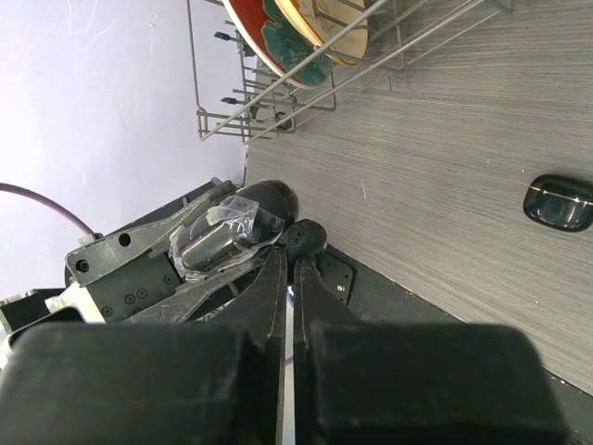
Let me know the depth of the point at (498, 303). [centimeters]

36.7 centimetres

What's the depth to the point at (536, 52) (centimeters)?

32.1 centimetres

Guess how far the point at (171, 254) is from the lens. [centimeters]

17.2 centimetres

Between the point at (498, 303) and the point at (55, 126), what's the distance (centimeters)?

67.9 centimetres

For this image, determine the depth of the point at (380, 27). [centimeters]

42.9 centimetres

quick check: the point at (55, 126) or the point at (165, 306) closer to cam?

the point at (165, 306)

